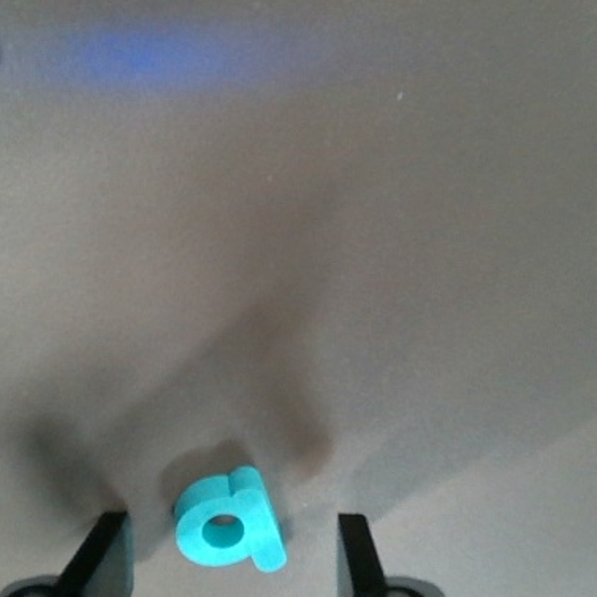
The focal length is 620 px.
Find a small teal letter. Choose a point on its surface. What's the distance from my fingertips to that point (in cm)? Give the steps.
Where the fingertips would meet: pixel (239, 545), depth: about 16.4 cm
Small teal letter: pixel (228, 524), depth: about 15.9 cm
Ahead = object depth - fingertip depth = 15.9 - 16.4 = -0.5 cm
Right of the fingertips: about -0.2 cm
Down from the fingertips: about -0.7 cm
Straight-line distance = sqrt(ahead^2 + right^2 + down^2) = sqrt((-0.5)^2 + (-0.2)^2 + (-0.7)^2) = 0.9 cm
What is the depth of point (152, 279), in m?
0.125
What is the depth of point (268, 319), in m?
0.135
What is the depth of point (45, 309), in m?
0.124
